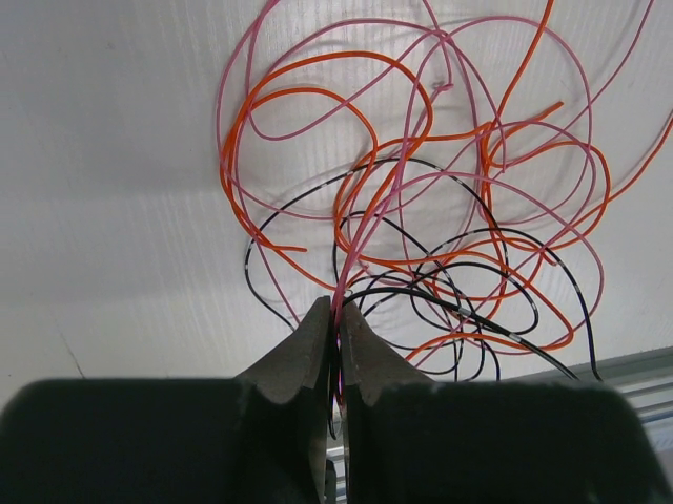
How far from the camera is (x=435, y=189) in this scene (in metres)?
0.202

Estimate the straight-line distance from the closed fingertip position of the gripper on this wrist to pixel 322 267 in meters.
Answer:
0.067

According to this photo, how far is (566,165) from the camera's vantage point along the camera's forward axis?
20.9cm

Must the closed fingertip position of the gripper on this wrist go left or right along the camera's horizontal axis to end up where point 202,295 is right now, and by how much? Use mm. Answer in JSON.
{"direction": "left", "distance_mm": 61}

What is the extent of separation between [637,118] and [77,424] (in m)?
0.262

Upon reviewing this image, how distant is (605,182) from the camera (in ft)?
0.722

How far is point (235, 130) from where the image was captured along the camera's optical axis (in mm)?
169

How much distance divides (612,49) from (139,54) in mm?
203

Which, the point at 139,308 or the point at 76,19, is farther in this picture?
the point at 139,308

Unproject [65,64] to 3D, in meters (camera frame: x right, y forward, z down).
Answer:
(-0.092, 0.146, -0.070)

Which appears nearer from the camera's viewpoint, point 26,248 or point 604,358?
point 26,248

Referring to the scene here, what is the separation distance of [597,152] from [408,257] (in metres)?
0.114

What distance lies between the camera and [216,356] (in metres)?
0.235

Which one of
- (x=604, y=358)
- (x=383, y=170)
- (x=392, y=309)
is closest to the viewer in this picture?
(x=383, y=170)

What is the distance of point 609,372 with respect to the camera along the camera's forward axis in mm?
326

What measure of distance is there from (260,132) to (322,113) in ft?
0.089

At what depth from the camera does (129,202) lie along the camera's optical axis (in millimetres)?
177

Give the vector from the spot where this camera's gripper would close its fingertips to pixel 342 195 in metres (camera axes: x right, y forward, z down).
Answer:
(0.010, 0.045, -0.048)

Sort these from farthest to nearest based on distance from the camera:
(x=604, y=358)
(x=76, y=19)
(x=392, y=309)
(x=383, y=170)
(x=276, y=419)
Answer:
(x=604, y=358), (x=392, y=309), (x=383, y=170), (x=76, y=19), (x=276, y=419)

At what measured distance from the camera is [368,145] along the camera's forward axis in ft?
0.603

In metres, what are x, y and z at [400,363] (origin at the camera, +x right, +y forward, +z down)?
(0.016, 0.086, 0.022)

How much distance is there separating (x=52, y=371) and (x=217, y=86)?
0.172 m

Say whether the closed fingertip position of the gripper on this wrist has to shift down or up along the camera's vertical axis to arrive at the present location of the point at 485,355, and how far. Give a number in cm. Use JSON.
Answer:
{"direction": "down", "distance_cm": 5.0}

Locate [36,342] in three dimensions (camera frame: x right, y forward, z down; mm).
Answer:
(-143, 206, 41)

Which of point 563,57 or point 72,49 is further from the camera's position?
point 563,57

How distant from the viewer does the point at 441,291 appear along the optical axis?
24.1cm

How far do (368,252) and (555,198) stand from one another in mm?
108
